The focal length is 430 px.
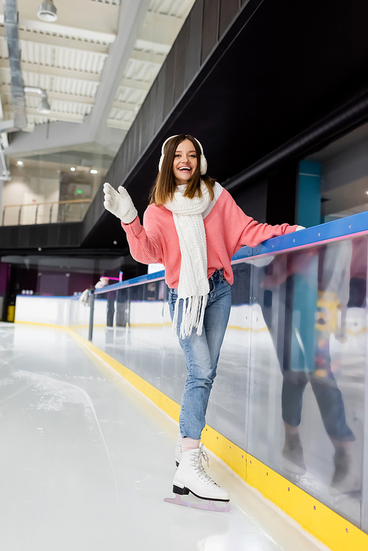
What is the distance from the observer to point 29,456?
1975mm

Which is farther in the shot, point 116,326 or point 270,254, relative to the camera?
point 116,326

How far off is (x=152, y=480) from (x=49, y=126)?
1542 centimetres

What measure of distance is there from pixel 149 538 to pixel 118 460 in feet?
2.41

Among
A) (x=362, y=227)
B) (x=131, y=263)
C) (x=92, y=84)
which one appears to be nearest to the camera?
(x=362, y=227)

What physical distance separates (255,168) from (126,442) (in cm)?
444

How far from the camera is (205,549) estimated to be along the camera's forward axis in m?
1.20

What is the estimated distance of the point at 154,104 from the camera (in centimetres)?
563

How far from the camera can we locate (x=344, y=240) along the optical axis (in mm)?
1296

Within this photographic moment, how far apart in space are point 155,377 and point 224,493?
198cm

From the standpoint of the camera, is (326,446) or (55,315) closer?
(326,446)

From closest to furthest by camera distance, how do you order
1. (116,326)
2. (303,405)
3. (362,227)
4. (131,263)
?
1. (362,227)
2. (303,405)
3. (116,326)
4. (131,263)

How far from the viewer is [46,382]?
393cm

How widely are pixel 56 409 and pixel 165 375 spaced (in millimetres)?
789

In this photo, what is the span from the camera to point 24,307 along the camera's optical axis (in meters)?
15.6

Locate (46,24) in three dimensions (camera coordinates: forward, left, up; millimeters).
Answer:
(8062, 2563, 4662)

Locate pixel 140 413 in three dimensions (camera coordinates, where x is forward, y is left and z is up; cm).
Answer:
(296, 29, -94)

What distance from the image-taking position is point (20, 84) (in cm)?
930

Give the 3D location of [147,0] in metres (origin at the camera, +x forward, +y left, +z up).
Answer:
(6.52, 0.55, 4.14)

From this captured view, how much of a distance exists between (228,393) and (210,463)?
12.8 inches

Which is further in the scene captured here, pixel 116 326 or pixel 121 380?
pixel 116 326

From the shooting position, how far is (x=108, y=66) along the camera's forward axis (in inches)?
385

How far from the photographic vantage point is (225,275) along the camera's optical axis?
1.65 m
